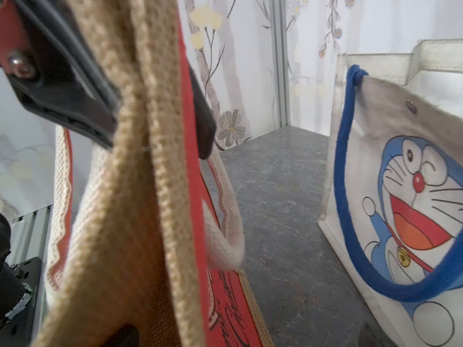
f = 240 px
Measured left/right from the fingertips, the white Doraemon tote at pixel 454,217 sits 0.157 meters right.
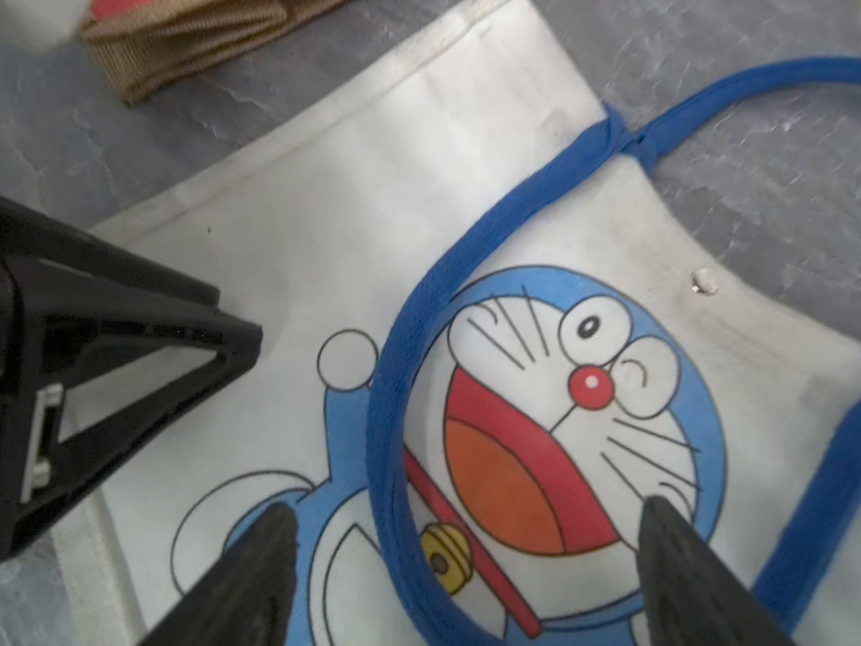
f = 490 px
Measured left/right from the fingertips, the white cartoon-print canvas bag at pixel 355,225 sits 0.047 meters left.
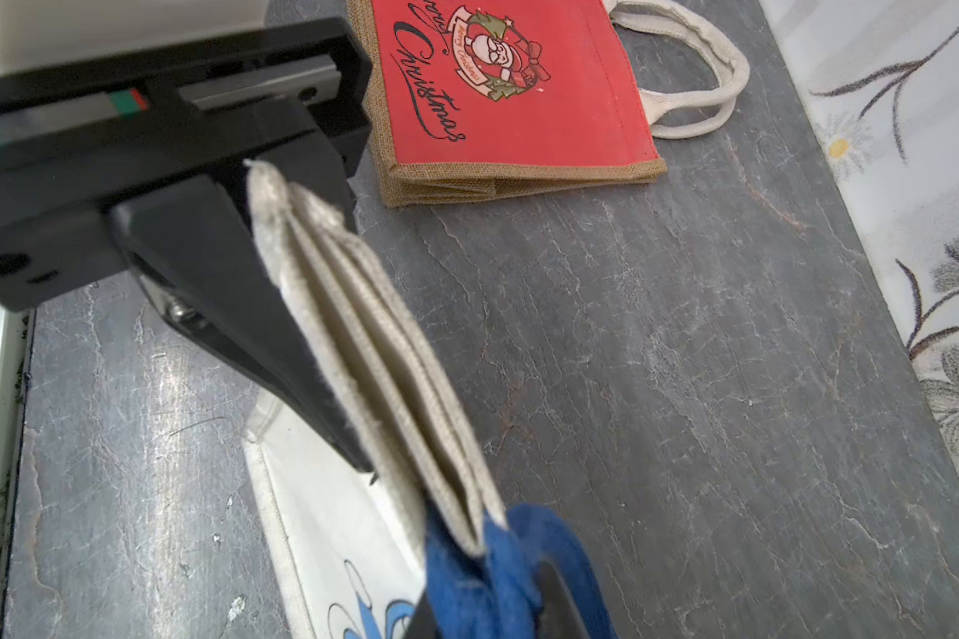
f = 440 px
Measured left/right from the fingertips, the canvas bag at pixel 373,345 sits 0.024 meters left.
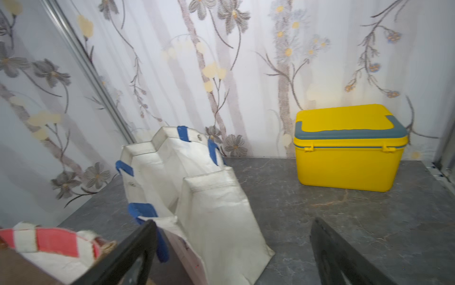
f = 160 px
Measured left/right from the fingertips, the canvas bag at pixel 209,197 sits 0.034 meters left.
